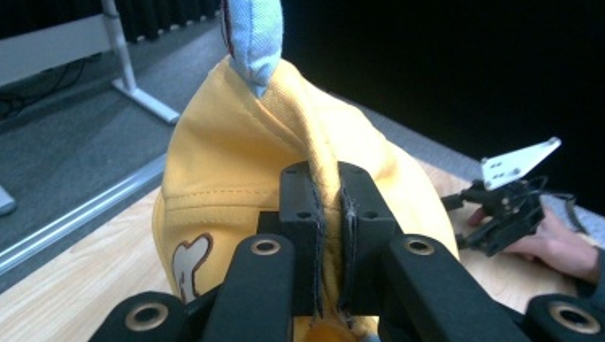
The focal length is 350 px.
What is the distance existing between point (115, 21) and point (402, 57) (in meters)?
1.25

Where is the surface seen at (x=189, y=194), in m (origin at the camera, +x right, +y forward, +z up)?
(-0.044, 0.135, -0.009)

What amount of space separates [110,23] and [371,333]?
1825 millimetres

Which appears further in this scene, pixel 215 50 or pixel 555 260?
pixel 215 50

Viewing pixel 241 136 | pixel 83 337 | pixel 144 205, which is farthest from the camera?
pixel 144 205

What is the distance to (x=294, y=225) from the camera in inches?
3.12

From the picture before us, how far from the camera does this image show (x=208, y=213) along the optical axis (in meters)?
0.13

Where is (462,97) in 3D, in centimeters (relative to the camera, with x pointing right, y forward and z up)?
(57.7, 129.5, 26.5)

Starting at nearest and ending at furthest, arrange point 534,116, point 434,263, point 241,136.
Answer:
1. point 434,263
2. point 241,136
3. point 534,116

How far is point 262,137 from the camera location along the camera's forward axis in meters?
0.12

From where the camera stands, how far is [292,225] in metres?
0.08

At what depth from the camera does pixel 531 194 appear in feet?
1.38

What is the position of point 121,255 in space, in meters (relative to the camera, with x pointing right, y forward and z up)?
(-0.235, 0.439, -0.110)

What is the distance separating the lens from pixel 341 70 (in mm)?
1590

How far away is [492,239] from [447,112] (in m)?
1.02

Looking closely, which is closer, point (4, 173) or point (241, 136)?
point (241, 136)

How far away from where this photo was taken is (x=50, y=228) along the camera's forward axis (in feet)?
3.75

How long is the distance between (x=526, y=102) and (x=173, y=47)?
6.586ft

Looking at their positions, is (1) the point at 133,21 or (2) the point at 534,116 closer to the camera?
(2) the point at 534,116

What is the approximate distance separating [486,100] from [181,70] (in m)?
1.61

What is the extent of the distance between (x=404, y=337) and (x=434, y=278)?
0.01m

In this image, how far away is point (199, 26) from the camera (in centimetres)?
255.5

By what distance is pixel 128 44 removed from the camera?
222.1cm
